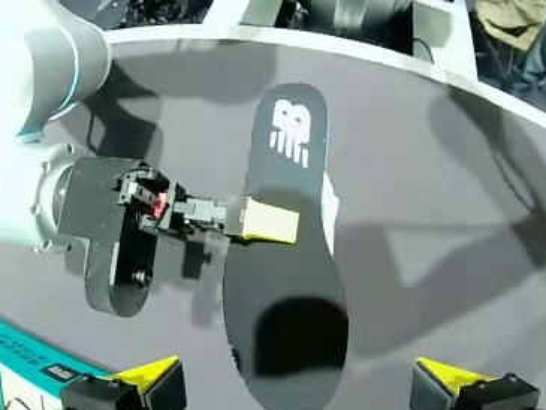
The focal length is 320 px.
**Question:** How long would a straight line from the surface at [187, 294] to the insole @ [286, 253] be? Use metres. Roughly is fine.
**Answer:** Looks like 0.27 m.

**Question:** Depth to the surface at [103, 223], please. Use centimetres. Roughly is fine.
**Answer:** The surface at [103, 223] sits about 20 cm away.

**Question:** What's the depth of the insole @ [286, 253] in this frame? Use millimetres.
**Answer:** Approximately 220 mm.

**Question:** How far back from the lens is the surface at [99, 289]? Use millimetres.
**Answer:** Maybe 191 mm.

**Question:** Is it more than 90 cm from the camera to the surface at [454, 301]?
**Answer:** Nope

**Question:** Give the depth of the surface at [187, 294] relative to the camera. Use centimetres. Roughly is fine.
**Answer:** I'd say 44 cm.

